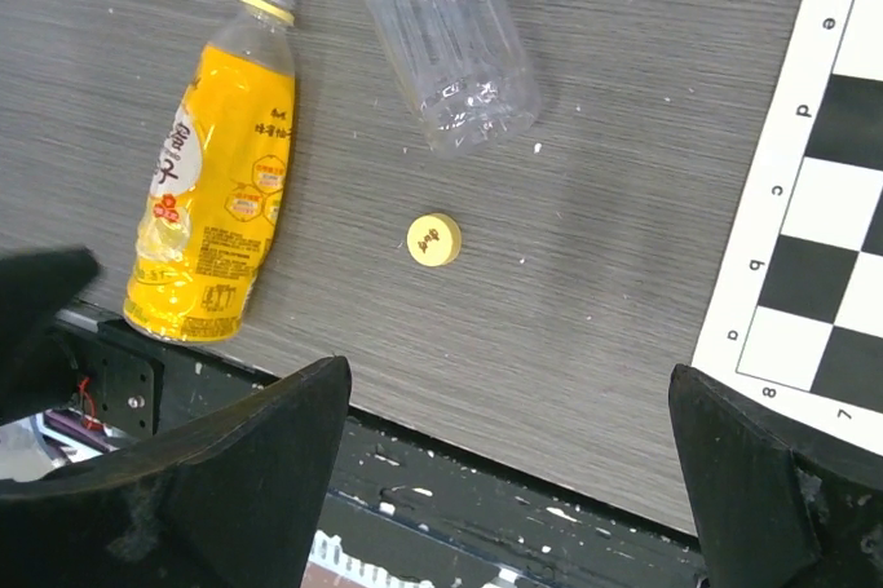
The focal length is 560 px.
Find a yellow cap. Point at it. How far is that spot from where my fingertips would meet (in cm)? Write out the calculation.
Where the fingertips would meet: pixel (504, 375), depth ≈ 14.9 cm
Yellow cap: pixel (435, 231), depth ≈ 31.9 cm
Forward = object depth − fingertip depth = 31.9 − 14.9 = 17.0 cm
Right of the fingertips ≈ -4.3 cm
Down from the fingertips ≈ -6.2 cm
Straight-line distance = √(forward² + right² + down²) = √(17.0² + (-4.3)² + (-6.2)²) = 18.6 cm
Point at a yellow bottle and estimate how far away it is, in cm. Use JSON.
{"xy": [206, 226], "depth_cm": 32.4}
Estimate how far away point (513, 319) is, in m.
0.328
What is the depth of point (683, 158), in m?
0.280
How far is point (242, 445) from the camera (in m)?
0.094
